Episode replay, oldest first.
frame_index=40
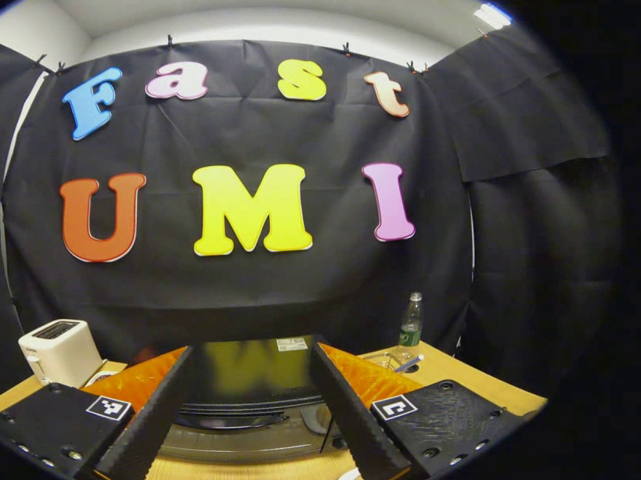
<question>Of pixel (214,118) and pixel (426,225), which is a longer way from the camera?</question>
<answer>Pixel (426,225)</answer>
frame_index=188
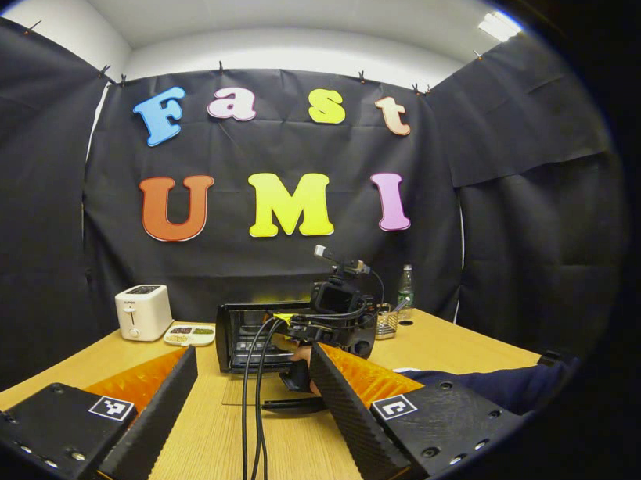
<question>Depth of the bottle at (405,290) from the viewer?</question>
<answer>Roughly 80.0 cm</answer>
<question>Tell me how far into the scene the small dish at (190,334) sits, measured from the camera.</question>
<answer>Roughly 58.6 cm</answer>
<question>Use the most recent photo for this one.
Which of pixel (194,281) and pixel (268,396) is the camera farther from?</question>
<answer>Pixel (194,281)</answer>
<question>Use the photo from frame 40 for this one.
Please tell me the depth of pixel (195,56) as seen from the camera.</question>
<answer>Roughly 60.0 cm</answer>
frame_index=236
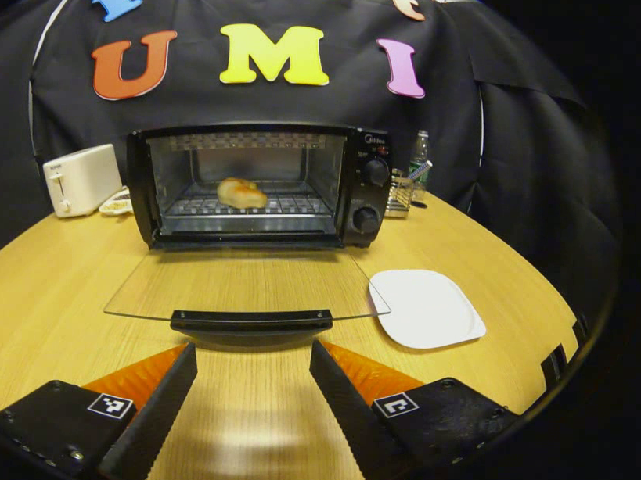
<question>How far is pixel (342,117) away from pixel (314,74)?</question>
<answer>Roughly 17.6 cm</answer>
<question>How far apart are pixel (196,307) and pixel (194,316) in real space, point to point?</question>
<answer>Roughly 5.9 cm</answer>
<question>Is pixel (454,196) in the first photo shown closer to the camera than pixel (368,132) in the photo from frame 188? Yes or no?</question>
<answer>Yes</answer>
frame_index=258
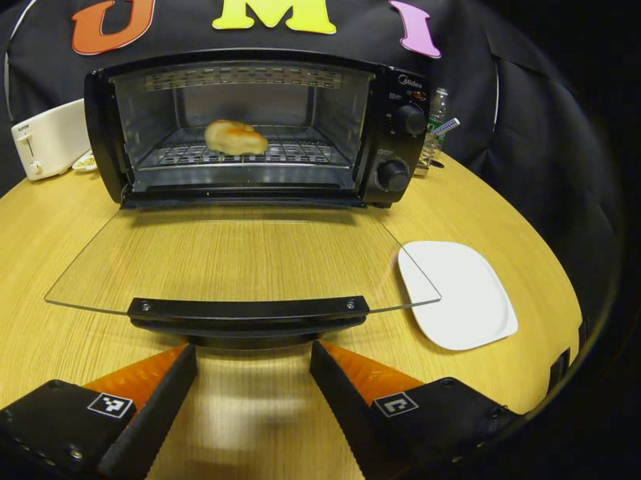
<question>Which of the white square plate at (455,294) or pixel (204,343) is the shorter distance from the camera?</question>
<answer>Pixel (204,343)</answer>
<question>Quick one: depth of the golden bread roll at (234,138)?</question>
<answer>Roughly 23.4 cm</answer>
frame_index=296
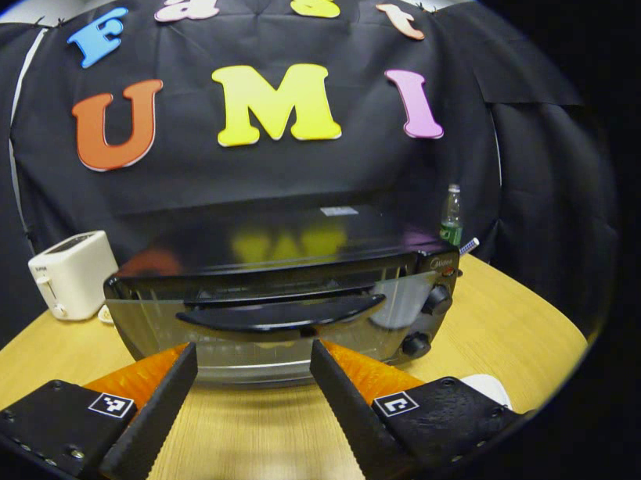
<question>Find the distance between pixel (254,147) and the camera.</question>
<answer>Roughly 56.9 cm</answer>
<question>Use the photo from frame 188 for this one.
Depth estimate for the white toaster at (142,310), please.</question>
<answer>Roughly 49.7 cm</answer>
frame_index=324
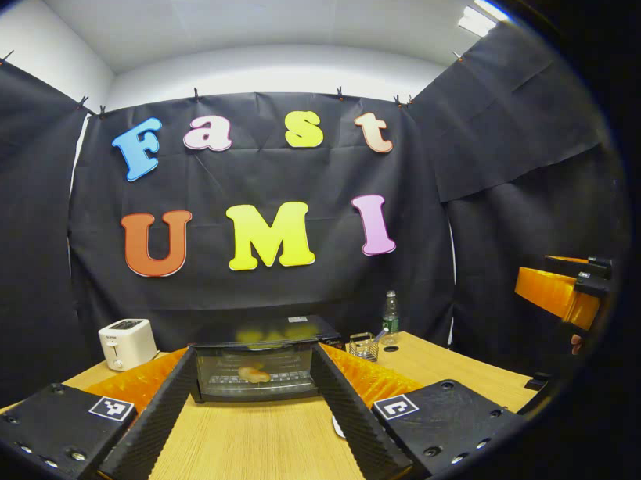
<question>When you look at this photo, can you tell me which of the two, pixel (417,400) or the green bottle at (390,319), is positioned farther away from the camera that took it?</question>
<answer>The green bottle at (390,319)</answer>
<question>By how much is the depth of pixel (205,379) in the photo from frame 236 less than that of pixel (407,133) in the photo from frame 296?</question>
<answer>48.9 cm</answer>
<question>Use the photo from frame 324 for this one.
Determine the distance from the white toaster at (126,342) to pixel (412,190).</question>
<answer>Roughly 127.9 cm</answer>
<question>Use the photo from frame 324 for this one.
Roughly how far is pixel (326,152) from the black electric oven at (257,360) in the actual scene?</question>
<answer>Roughly 96.7 cm</answer>
